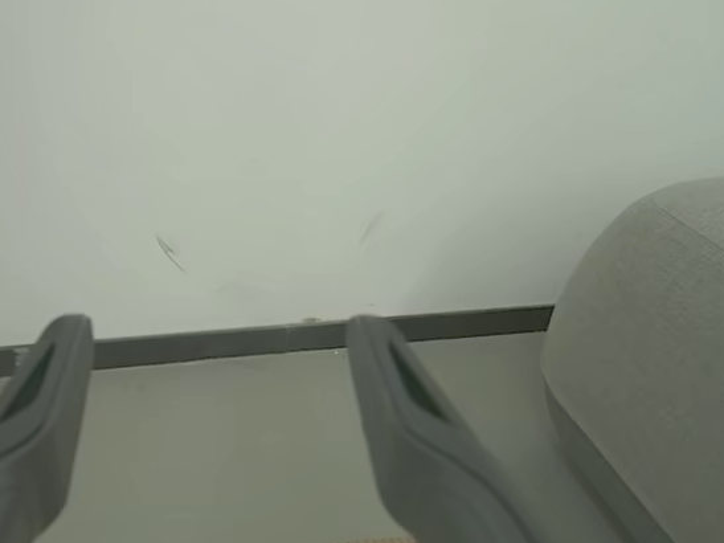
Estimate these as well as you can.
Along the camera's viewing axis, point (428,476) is 7.7 cm out.
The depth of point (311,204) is 83.9 cm.
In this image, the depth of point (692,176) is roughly 98.1 cm.
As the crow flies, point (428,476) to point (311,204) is 77.3 cm.
